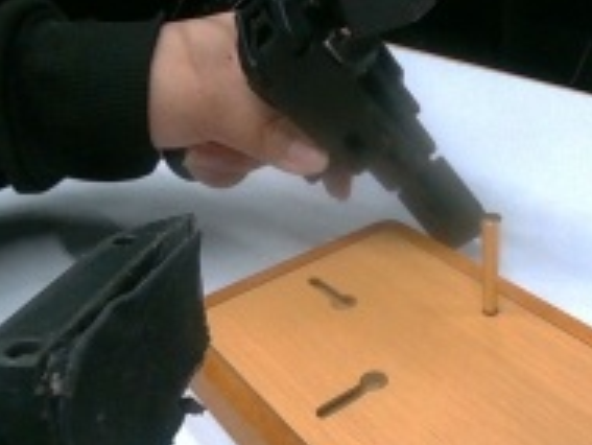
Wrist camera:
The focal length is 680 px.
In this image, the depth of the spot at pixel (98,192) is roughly 17.5 in.
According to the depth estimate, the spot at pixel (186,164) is 12.9 in from the camera.
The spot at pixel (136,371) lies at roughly 3.1 in from the camera.
